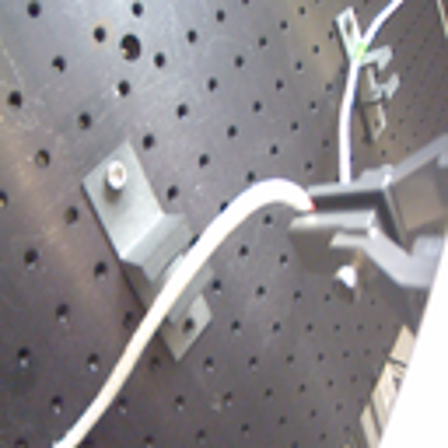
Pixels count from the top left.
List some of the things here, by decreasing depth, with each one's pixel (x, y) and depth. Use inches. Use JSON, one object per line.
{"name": "gray metal bracket", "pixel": [372, 96], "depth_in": 11.5}
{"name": "silver screw", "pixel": [117, 173], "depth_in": 6.7}
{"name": "gray metal bracket", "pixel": [148, 243], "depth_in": 6.6}

